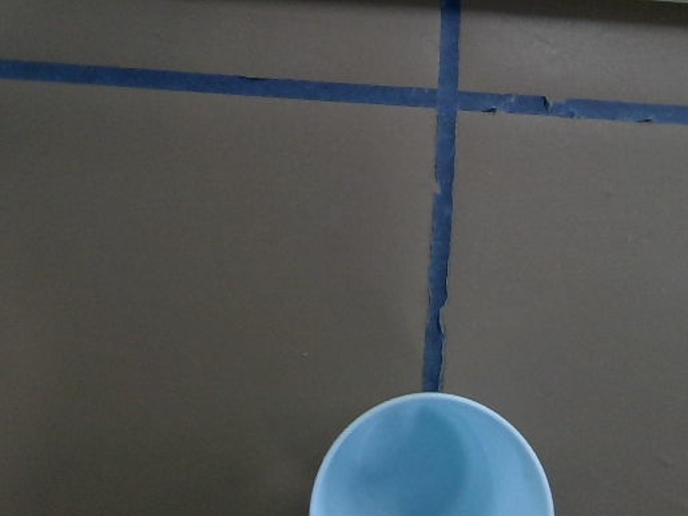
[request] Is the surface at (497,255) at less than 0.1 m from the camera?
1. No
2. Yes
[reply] 1.
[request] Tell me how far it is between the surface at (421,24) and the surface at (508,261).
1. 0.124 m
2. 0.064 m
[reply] 1.
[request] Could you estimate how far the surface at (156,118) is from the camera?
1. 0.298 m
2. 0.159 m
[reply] 1.
